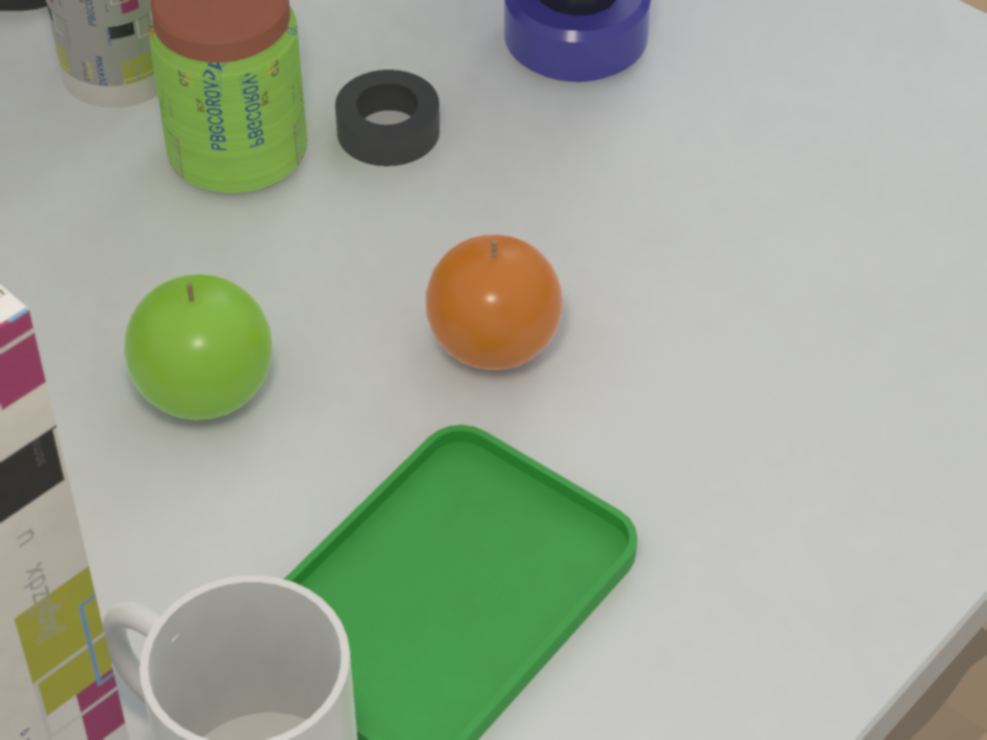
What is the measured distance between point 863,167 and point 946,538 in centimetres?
23.9

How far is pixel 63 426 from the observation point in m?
1.006

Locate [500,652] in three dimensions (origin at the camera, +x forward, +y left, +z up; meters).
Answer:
(0.919, -0.003, -0.119)

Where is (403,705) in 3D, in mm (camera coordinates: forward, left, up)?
(902, 37, -139)

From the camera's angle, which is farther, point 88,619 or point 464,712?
point 464,712

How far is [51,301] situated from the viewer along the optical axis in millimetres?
1058

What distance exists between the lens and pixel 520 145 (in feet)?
3.716

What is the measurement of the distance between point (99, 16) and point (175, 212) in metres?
0.108

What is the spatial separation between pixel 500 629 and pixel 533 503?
0.070m

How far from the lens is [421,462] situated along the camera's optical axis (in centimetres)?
98.6

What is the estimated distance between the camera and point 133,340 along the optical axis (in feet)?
3.204

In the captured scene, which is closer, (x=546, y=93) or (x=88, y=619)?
(x=88, y=619)

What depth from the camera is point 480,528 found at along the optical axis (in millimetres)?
963

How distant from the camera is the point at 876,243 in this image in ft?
3.559

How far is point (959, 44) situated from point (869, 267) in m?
0.182

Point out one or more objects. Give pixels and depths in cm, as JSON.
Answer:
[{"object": "mug", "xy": [238, 663], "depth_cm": 86.9}]

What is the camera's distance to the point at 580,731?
89.7 centimetres

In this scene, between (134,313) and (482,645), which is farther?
(134,313)
